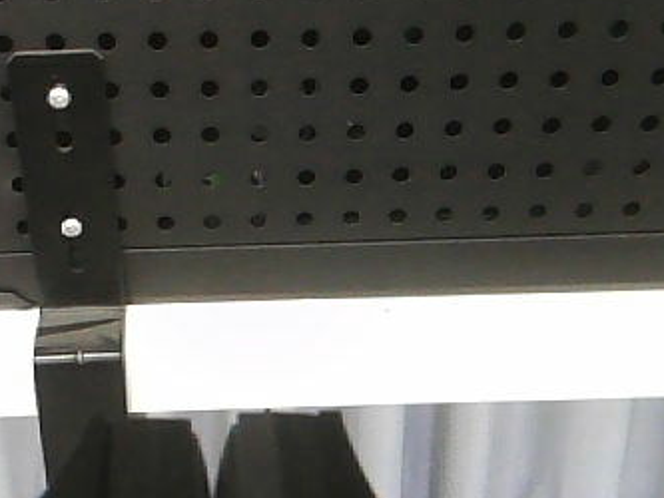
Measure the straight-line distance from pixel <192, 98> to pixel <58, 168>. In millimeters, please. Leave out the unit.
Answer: 50
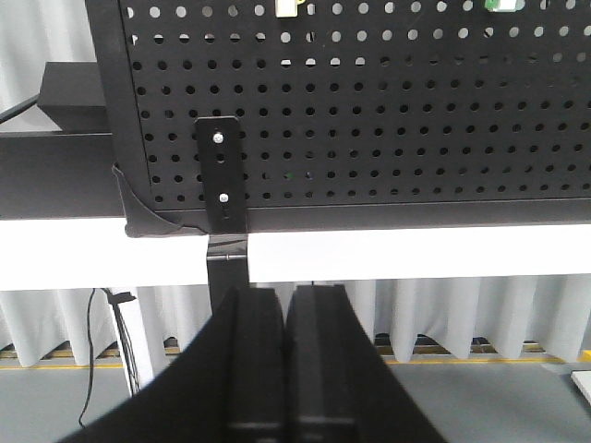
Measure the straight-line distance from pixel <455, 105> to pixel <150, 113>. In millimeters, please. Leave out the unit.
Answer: 211
